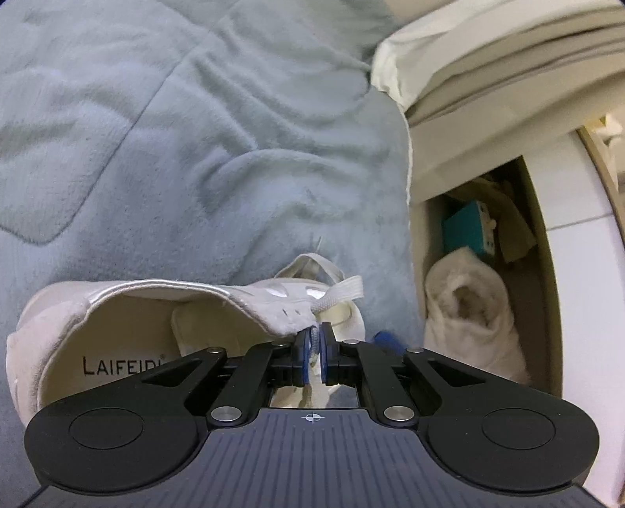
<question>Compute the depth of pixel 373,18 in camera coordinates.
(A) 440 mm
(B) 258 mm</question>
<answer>(A) 440 mm</answer>
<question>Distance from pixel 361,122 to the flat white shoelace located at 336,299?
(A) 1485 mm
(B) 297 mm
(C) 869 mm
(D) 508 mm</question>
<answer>(B) 297 mm</answer>
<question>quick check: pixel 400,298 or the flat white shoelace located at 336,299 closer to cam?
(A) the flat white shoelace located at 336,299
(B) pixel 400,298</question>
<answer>(A) the flat white shoelace located at 336,299</answer>
